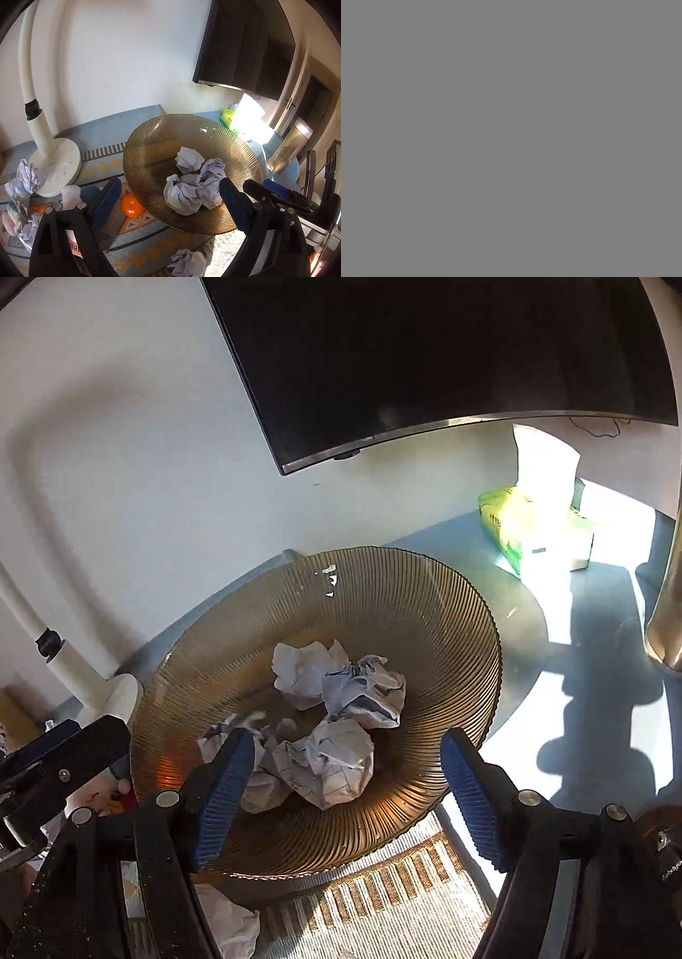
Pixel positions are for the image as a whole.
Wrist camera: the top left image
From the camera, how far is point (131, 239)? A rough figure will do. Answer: The camera is 16cm from point (131, 239).
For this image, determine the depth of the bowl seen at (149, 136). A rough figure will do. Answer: Roughly 27cm.
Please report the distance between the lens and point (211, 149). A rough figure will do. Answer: The camera is 32cm from point (211, 149).
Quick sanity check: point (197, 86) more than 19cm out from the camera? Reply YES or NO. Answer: YES.
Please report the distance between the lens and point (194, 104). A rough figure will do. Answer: Its depth is about 47cm.
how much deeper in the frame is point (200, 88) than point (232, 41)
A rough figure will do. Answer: Just about 21cm.
